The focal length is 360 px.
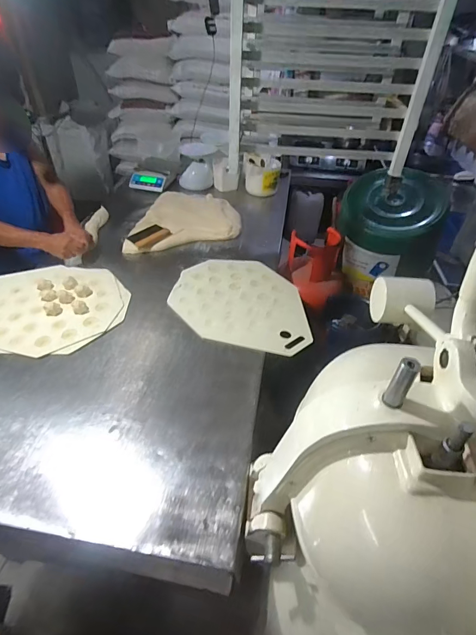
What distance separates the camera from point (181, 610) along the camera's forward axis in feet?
4.010

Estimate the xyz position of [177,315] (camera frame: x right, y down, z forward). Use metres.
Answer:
(-0.187, -0.008, 1.115)

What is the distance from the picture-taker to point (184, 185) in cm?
185.6

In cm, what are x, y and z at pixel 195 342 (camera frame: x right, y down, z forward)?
(-12.3, 7.1, 103.7)

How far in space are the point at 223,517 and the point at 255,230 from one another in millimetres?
1137

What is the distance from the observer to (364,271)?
1.434m

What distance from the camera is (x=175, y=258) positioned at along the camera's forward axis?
136.4 centimetres

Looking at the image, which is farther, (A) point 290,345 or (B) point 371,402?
(A) point 290,345

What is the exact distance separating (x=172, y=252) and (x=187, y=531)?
977 millimetres

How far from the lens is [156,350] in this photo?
40.30 inches

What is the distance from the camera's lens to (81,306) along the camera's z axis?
112.4 cm

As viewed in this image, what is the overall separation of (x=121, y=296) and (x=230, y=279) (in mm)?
372

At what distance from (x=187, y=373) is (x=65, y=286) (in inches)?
21.25

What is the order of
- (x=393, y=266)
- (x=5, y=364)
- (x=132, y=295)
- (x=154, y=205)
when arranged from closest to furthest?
1. (x=5, y=364)
2. (x=132, y=295)
3. (x=393, y=266)
4. (x=154, y=205)

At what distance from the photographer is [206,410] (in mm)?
868

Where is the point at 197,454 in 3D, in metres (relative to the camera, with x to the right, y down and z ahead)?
(-0.088, 0.301, 0.795)

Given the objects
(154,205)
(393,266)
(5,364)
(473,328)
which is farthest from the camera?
(154,205)

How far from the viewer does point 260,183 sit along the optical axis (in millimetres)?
1801

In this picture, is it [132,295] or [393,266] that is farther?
[393,266]

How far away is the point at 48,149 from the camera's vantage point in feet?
7.592

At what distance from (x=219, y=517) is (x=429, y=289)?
621 millimetres

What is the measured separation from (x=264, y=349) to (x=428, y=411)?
0.596m
